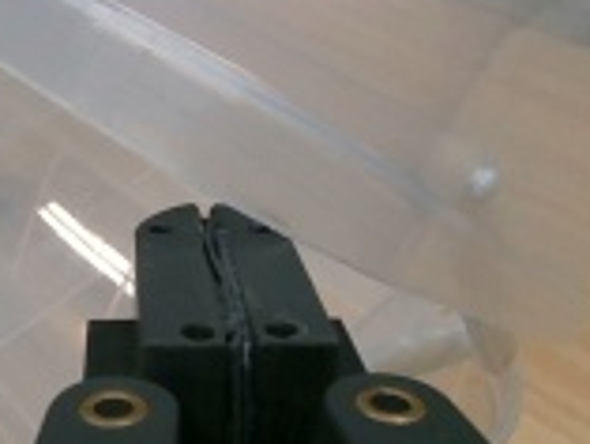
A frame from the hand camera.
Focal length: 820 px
- How far away from the viewer does the point at <561, 408> sit? Use cm. Use a full sentence.
- The point at <561, 408> has a depth from the camera of 35.4 cm.
- how far past the point at <84, 415> is the point at <403, 13>, depth-wise
Use cm. Use a full sentence.
- Depth-wise, the point at <403, 13> exceeds the point at <84, 415> by 6.9 cm.
- Seen from the camera, which is farther off, the point at <340, 24> or the point at <216, 321>? Use a full sentence.
- Comparing the point at <340, 24> with the point at <216, 321>, the object at greater depth is the point at <340, 24>.
- What's the range from the camera to the point at <407, 9>? Use cm. Use a full sentence.
- In this image, the depth of the point at <407, 9> is roughly 13.9 cm.
- what depth is the point at <441, 9> at
Use cm. Use a full sentence.
- By my estimate, the point at <441, 9> is 14.2 cm from the camera.
